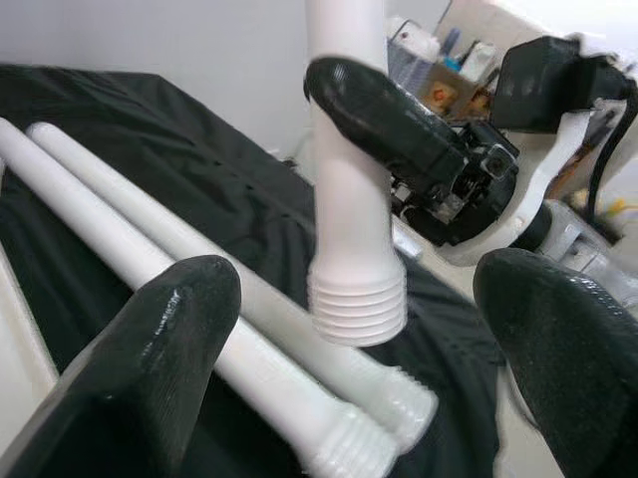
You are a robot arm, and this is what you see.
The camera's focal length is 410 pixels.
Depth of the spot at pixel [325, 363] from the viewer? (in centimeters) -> Approx. 28.5 centimeters
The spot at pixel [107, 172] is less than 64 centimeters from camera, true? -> Yes
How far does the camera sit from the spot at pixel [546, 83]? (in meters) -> Approx. 0.165 meters
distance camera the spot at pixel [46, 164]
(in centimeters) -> Approx. 33.6 centimeters
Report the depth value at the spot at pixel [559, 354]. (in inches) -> Approx. 2.8 inches
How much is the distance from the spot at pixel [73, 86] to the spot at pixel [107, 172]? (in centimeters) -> Approx. 23.6 centimeters
